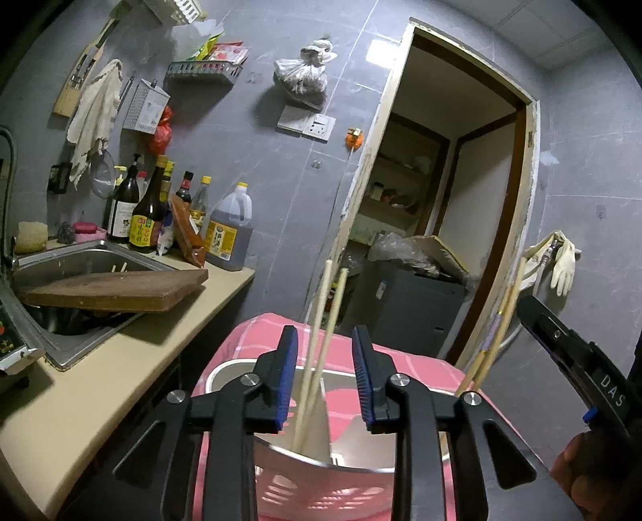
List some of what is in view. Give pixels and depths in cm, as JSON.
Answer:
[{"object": "holder", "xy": [344, 477], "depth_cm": 8.3}]

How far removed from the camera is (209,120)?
0.66m

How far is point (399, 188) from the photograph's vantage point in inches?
79.05

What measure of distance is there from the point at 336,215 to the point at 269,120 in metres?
0.38

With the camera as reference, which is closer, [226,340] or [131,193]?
[226,340]

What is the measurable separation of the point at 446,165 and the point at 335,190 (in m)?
1.67

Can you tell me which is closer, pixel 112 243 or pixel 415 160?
pixel 112 243

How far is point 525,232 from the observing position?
776 millimetres

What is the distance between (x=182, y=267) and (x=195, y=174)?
0.35 meters

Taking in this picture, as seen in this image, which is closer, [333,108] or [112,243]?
[112,243]

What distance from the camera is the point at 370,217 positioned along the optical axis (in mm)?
2068

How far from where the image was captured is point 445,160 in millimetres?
1844

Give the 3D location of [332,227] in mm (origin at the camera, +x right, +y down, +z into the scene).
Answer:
(30, -135, 765)

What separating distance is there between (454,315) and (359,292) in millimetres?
621

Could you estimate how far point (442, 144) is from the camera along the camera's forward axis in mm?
1842

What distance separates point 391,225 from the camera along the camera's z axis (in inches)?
82.28

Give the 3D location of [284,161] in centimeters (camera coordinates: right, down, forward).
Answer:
(-11.8, -34.0, 70.9)

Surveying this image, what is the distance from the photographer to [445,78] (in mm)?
1102
